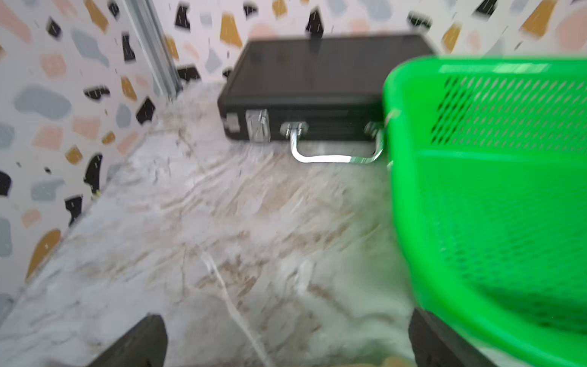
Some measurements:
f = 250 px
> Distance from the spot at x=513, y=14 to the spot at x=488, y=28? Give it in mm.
33 millimeters
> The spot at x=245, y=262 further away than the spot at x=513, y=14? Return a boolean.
false
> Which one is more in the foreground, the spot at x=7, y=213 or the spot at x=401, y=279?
the spot at x=401, y=279
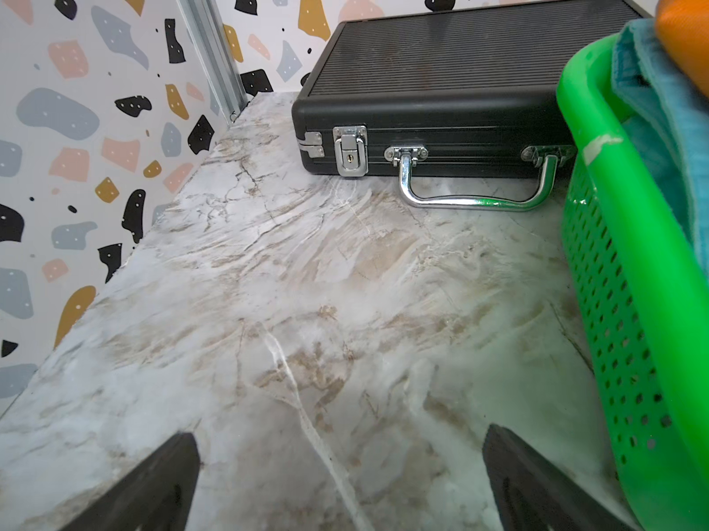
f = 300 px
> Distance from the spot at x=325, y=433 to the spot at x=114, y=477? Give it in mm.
117 millimeters
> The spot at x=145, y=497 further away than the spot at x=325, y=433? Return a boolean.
false
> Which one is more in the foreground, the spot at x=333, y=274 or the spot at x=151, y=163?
the spot at x=333, y=274
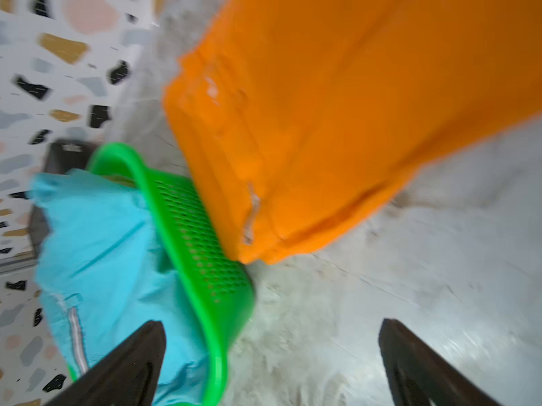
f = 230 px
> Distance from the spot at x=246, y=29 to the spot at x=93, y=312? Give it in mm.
372 millimeters
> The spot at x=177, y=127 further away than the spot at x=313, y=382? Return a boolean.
true
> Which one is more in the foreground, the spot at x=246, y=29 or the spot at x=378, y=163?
the spot at x=378, y=163
